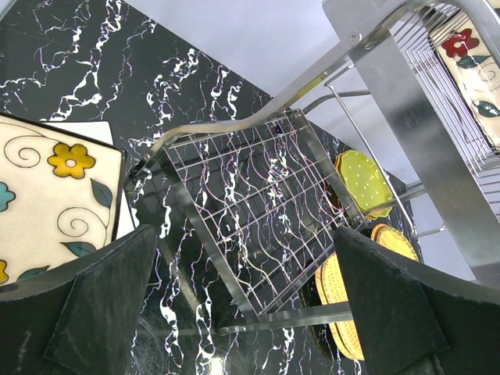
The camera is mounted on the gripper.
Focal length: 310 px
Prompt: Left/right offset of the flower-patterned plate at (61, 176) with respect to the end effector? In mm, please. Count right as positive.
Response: -223

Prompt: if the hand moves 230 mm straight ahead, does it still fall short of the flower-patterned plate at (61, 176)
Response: no

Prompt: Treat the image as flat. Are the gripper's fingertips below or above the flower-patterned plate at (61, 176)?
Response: below

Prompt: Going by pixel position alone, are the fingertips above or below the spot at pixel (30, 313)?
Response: above

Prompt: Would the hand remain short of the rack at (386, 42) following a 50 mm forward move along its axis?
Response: yes

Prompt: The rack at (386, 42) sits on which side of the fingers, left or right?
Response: right

